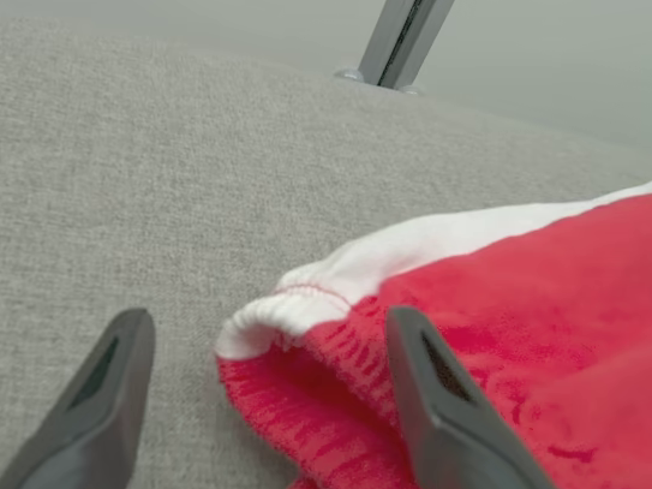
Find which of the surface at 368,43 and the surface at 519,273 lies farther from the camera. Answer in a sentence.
Looking at the surface at 368,43 and the surface at 519,273, the one further back is the surface at 368,43.

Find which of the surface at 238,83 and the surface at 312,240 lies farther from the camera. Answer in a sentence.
Looking at the surface at 238,83 and the surface at 312,240, the one further back is the surface at 238,83.

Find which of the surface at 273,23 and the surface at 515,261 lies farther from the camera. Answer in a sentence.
Looking at the surface at 273,23 and the surface at 515,261, the one further back is the surface at 273,23.

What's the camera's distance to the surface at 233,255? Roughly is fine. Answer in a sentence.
Along the camera's viewing axis, the surface at 233,255 is 162 millimetres out.

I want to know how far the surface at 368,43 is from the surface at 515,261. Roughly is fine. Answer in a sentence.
The surface at 515,261 lies at a distance from the surface at 368,43 of about 521 millimetres.

